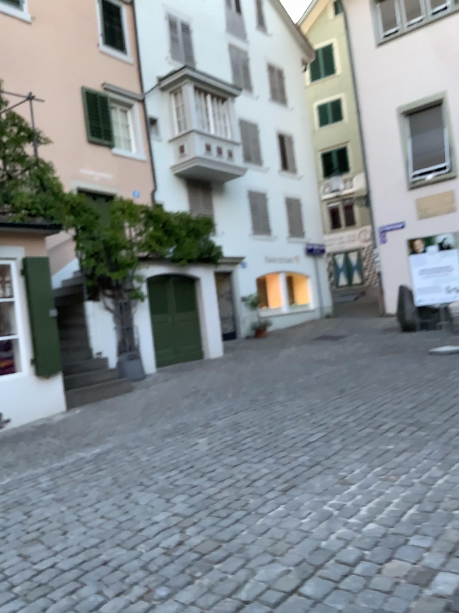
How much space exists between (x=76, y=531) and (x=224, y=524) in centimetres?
99

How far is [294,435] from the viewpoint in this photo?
192 inches

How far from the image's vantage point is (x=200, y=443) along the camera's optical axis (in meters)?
4.94

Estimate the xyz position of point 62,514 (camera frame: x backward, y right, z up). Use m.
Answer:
(-3.64, -1.18, -1.52)

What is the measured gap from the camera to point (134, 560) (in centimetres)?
283

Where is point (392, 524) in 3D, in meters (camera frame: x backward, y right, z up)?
(-2.90, 0.92, -1.27)

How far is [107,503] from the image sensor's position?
374cm

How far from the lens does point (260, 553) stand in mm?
2748

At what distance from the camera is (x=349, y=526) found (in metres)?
2.93

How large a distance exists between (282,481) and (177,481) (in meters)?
0.83

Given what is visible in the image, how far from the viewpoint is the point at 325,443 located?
14.9 ft

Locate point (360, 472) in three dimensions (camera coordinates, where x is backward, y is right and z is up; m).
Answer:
(-3.77, 0.97, -1.26)

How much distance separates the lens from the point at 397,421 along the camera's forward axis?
4.85 m

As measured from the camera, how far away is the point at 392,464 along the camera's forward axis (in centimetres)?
384
